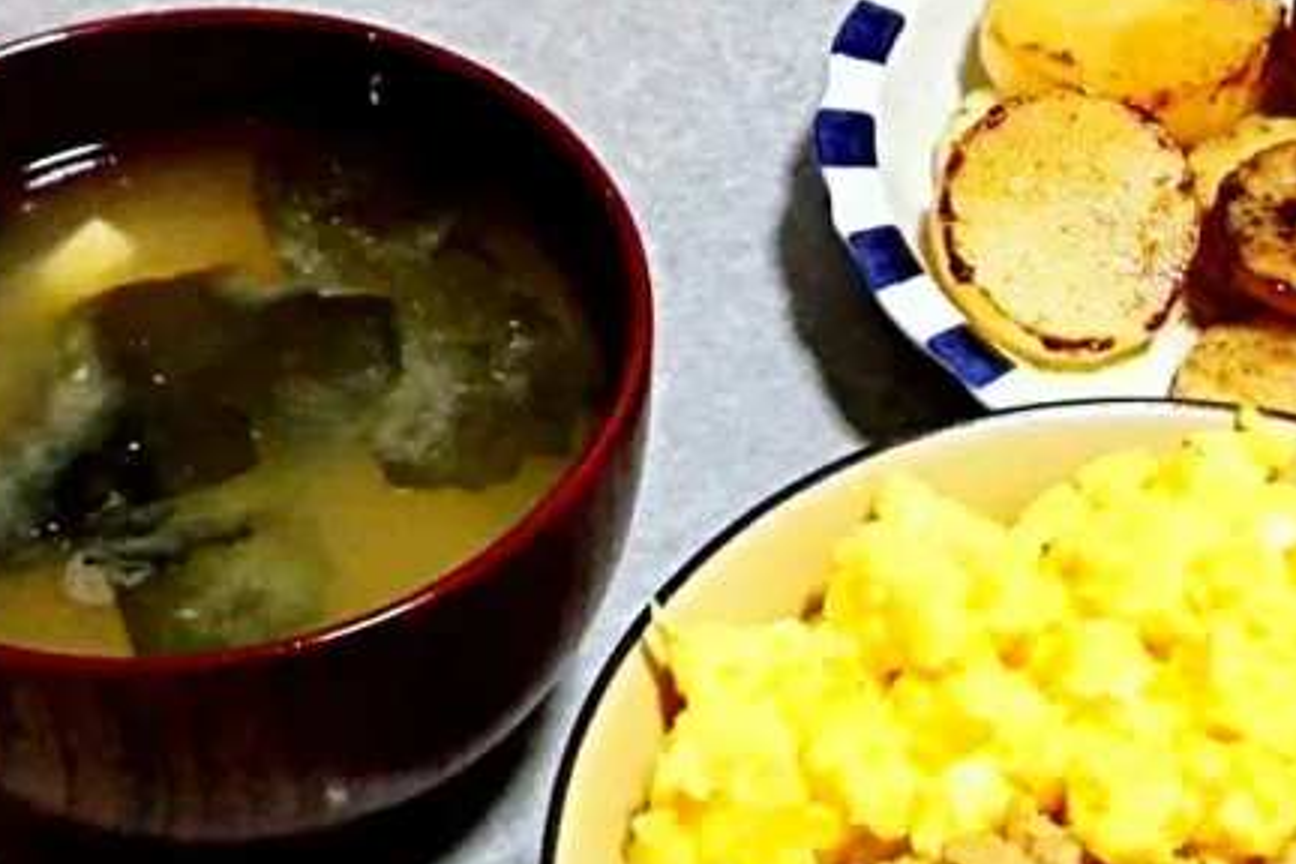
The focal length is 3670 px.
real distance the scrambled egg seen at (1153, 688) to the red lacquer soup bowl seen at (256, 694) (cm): 9.8
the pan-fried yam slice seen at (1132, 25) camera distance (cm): 51.9
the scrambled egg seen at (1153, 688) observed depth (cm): 40.4
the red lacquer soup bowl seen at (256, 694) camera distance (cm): 39.1
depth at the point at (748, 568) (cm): 41.1
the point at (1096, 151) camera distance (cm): 50.5
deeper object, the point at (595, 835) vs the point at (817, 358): point at (817, 358)
